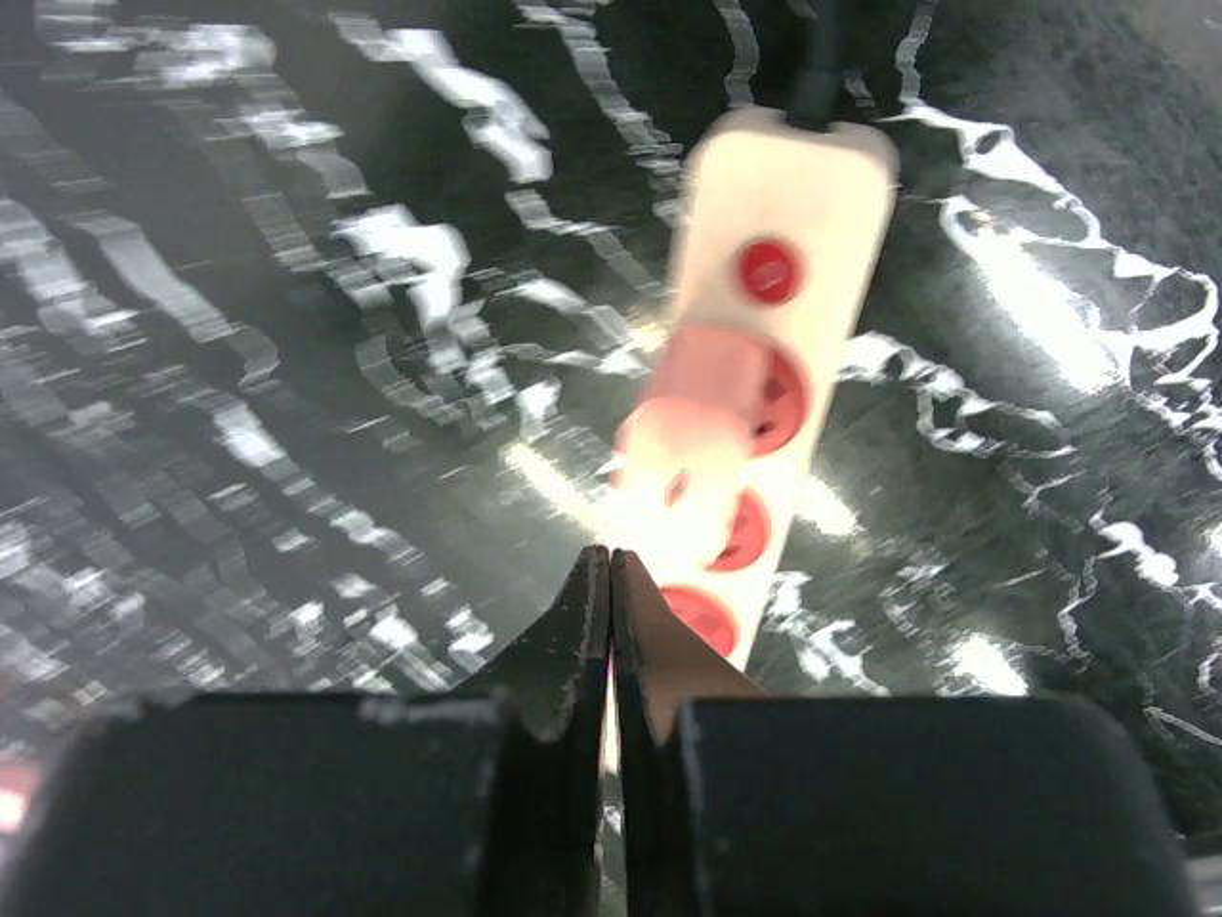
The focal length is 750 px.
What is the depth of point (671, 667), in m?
0.087
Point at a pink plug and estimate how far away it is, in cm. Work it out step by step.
Location: (690, 434)
Edges: (664, 553), (708, 328)
Span in the image = sqrt((708 - 664)^2 + (553 - 328)^2) = 229 px
Physical span: about 5.8 cm
Distance = focal length * physical span / span in the image = 750 * 5.8 / 229 = 19.0 cm
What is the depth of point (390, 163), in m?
0.229
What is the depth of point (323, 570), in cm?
34.6
